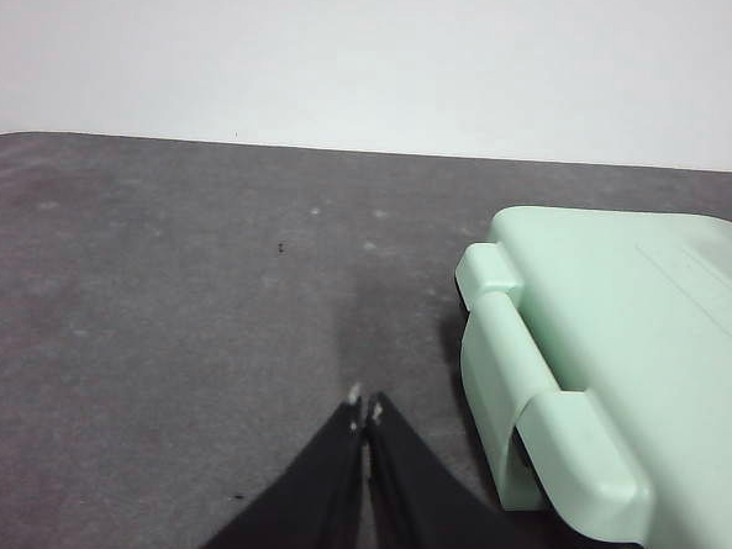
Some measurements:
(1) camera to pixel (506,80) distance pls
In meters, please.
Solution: about 0.682 meters
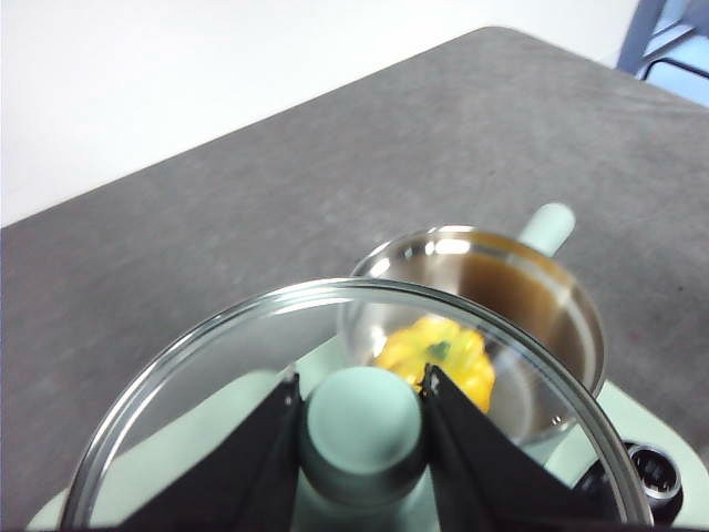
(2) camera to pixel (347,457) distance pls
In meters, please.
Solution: about 0.104 meters
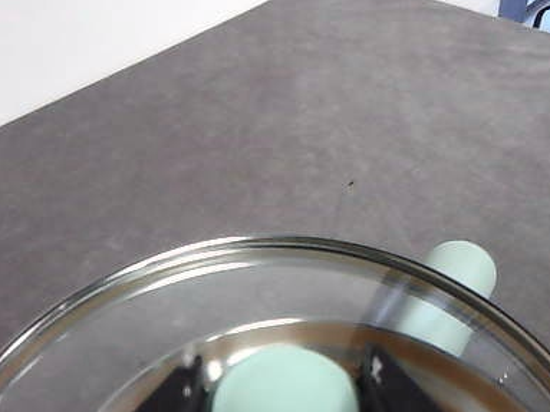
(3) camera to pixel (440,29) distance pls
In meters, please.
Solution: about 0.750 meters
